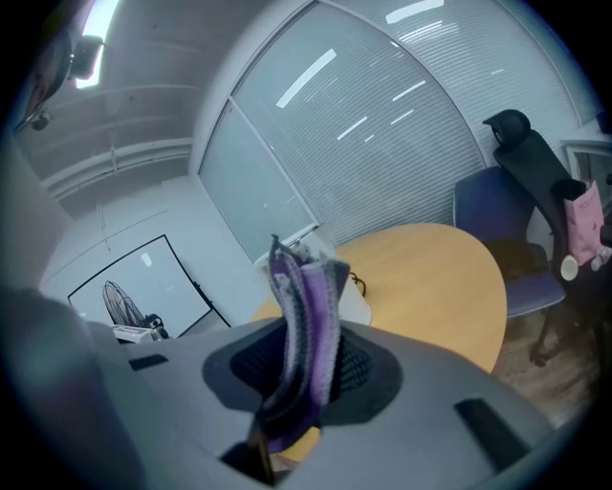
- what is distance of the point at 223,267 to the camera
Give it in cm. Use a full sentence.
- The point at 223,267 appears at a camera distance of 154.5 centimetres.
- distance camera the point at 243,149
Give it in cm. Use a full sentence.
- In camera coordinates, the point at 243,149 has a depth of 106.7 centimetres.
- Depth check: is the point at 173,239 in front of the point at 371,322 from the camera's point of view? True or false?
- False
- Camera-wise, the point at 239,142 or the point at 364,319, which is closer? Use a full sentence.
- Between the point at 239,142 and the point at 364,319, the one that comes first in depth is the point at 364,319.
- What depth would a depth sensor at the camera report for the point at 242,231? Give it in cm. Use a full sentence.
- The distance between the lens and the point at 242,231 is 155.6 centimetres.
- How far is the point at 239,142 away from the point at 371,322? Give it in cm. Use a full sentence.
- As the crow flies, the point at 239,142 to the point at 371,322 is 152.4 centimetres.
